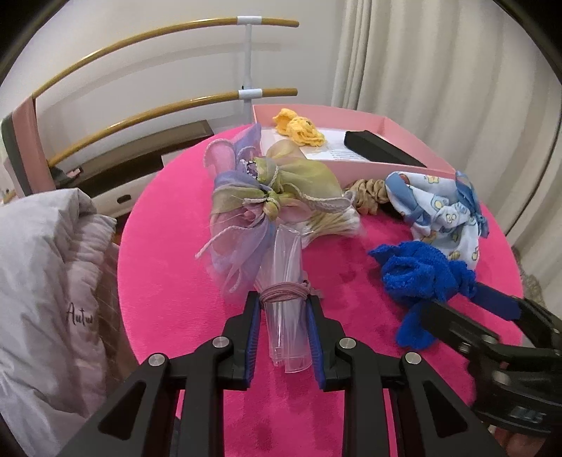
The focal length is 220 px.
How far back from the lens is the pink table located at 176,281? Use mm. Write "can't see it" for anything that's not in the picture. 185 mm.
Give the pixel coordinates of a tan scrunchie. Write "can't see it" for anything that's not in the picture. 369,196
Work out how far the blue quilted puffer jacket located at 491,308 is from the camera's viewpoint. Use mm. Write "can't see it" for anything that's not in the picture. can't see it
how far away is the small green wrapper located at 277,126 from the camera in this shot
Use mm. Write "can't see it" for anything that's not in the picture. can't see it
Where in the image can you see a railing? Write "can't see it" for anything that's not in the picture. 144,116
